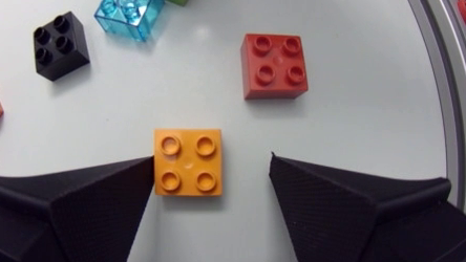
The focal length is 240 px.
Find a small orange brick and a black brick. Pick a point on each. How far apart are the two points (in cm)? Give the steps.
Small orange brick: at (188, 161), depth: about 10.5 cm
Black brick: at (59, 44), depth: about 11.5 cm
Gap in the image plane: about 9.8 cm
Depth gap = 11.5 - 10.5 = 1.0 cm
Distance = sqrt(gap in the image plane^2 + depth gap^2) = sqrt(9.8^2 + 1.0^2) = 9.9 cm
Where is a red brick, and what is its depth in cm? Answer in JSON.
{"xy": [274, 65], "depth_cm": 11.8}
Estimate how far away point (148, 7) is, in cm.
12.6
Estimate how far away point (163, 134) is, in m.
0.107
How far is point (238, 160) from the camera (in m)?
0.125
